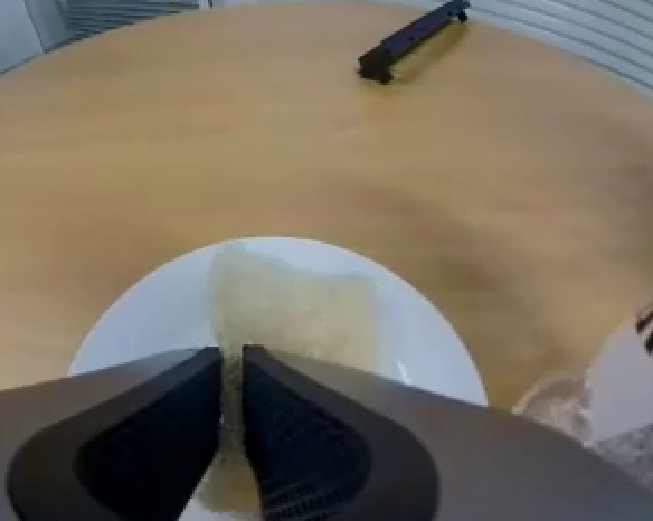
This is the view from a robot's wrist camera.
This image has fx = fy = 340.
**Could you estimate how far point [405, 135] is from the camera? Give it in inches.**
Roughly 9.1 inches.

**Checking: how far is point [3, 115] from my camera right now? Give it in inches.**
It's 8.8 inches away.

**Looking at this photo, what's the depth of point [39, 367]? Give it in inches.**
Approximately 4.6 inches.

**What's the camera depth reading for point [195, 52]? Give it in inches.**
About 12.1 inches.

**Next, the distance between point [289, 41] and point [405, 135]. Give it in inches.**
About 8.1 inches apart.

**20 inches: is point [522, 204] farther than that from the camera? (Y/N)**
N

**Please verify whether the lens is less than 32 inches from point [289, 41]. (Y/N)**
Y

